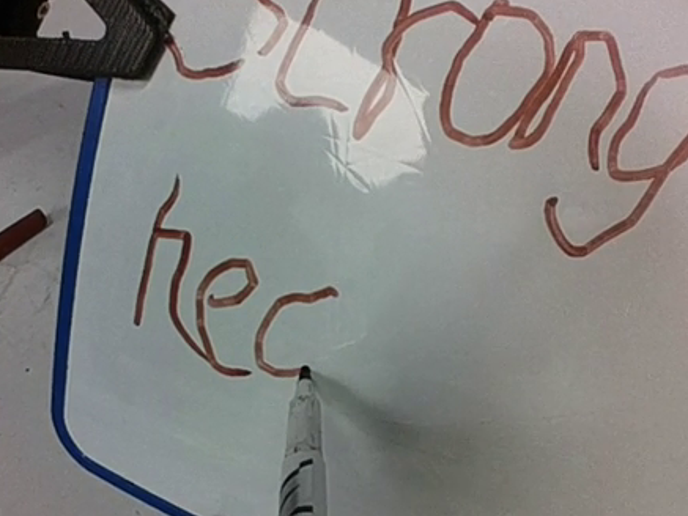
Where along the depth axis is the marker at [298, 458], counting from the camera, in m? 0.111 m
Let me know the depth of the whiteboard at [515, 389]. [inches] 5.3 in
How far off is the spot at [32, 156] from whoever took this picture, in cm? 31.4 cm
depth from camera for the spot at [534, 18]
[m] 0.112 m
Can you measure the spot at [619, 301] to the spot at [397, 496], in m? 0.084 m
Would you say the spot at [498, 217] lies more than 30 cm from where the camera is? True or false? false
